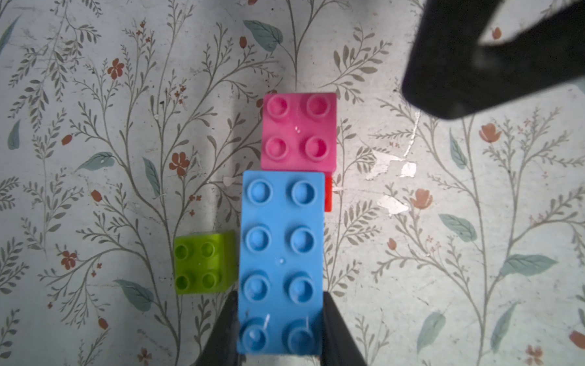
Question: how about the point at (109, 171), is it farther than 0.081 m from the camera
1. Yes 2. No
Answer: 1

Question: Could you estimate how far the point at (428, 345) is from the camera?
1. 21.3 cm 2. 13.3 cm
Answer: 2

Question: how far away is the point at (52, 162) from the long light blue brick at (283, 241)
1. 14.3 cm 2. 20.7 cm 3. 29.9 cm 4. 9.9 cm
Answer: 2

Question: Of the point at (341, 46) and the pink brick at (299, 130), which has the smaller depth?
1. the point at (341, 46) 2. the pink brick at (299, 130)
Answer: 2

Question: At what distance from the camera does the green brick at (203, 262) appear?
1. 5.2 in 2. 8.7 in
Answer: 1

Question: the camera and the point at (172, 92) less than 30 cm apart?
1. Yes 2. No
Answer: 1

